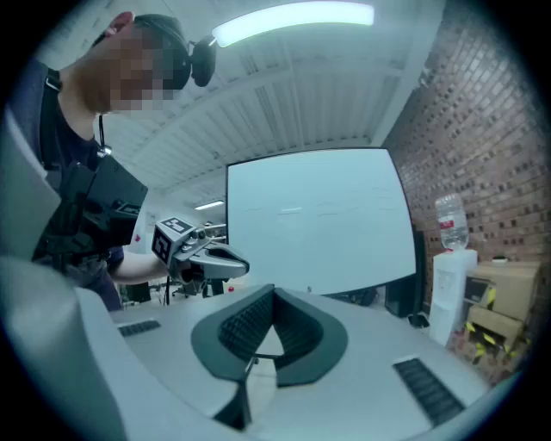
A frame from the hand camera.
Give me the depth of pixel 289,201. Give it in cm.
Somewhere near 76.6 centimetres.
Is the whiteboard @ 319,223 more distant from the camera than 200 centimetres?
No.
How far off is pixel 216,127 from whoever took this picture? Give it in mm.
Roughly 1765 millimetres.
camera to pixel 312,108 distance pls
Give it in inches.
Around 53.2 inches.
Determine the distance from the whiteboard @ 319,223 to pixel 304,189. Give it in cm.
Best guess: 22.4 centimetres.
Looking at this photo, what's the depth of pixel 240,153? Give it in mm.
I'd say 2401 millimetres.
